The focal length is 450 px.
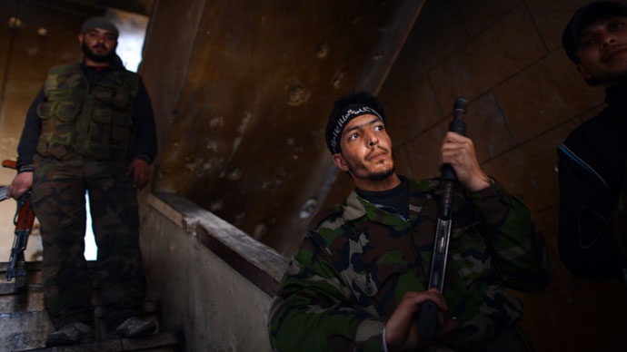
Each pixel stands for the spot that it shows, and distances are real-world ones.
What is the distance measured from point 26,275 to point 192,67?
1.41 m

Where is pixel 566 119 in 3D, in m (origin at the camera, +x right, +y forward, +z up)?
(1.13, 2.01, 0.25)

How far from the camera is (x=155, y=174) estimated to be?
2.85 meters

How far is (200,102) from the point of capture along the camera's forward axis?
9.20 feet

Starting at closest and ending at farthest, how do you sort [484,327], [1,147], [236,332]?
[484,327] < [236,332] < [1,147]

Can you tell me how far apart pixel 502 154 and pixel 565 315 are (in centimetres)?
81

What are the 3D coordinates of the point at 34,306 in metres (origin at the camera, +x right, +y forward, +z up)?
(-1.37, 2.22, -0.64)

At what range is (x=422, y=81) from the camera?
289cm

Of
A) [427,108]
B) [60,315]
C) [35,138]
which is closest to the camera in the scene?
[60,315]

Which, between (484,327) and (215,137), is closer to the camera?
(484,327)

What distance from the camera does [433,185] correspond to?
1325mm

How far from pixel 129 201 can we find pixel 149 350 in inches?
29.0

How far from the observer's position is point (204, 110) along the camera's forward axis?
2848 millimetres

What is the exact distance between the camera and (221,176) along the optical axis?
124 inches

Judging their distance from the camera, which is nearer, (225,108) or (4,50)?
(225,108)

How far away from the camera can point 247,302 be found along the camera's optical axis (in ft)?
5.26

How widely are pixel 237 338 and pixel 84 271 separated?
0.94 metres

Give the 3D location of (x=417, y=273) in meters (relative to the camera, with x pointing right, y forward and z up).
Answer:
(0.26, 1.13, -0.24)

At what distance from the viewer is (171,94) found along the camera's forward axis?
2.82 meters

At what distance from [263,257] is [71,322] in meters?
1.01

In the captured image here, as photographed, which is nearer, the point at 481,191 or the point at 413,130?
the point at 481,191

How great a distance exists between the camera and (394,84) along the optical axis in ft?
10.2

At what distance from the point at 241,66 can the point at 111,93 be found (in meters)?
0.79
